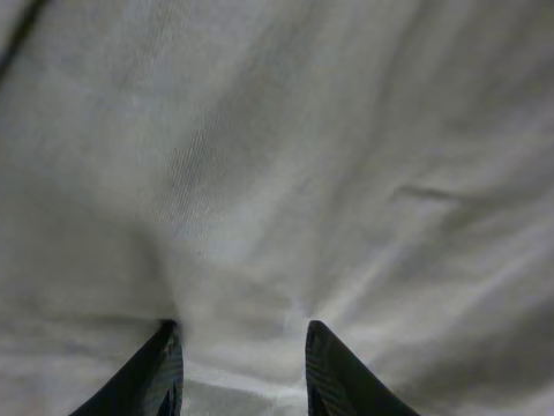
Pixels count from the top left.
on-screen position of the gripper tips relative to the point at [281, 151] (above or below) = Below.
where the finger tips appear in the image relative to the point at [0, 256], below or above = Below.
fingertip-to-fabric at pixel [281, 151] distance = 50mm.
